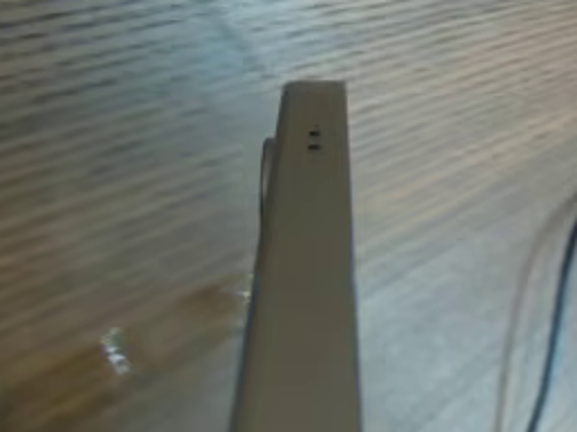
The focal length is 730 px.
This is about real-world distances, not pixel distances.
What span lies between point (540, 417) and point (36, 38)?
28.7 centimetres

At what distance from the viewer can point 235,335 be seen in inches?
6.14

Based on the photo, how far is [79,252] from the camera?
12.2 cm

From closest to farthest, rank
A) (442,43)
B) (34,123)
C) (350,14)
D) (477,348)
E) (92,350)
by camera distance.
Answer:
(34,123)
(92,350)
(350,14)
(442,43)
(477,348)

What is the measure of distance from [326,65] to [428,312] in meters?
0.094

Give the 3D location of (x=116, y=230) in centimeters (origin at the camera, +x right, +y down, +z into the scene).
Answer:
(-2.9, 0.3, 12.6)

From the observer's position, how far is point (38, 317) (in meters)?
0.120

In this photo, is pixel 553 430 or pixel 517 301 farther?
pixel 553 430

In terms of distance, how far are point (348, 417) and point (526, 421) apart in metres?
0.274

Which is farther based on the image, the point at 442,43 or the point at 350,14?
the point at 442,43

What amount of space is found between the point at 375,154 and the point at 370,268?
0.102 feet

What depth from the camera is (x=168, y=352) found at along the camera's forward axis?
0.470 feet

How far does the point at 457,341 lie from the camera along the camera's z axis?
0.775 ft

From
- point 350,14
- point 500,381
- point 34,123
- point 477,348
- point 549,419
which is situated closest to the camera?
point 34,123

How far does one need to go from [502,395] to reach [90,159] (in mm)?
212

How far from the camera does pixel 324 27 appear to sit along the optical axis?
14.9cm

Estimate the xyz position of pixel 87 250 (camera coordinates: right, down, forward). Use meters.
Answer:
(-0.034, 0.006, 0.123)

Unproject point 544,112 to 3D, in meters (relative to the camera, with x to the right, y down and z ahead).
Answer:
(0.084, -0.034, 0.233)

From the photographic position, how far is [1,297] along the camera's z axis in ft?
0.375

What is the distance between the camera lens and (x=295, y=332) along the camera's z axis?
72 millimetres

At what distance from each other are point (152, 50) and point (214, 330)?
0.197 feet

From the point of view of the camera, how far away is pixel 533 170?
0.240 meters

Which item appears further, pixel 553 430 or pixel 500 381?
pixel 553 430
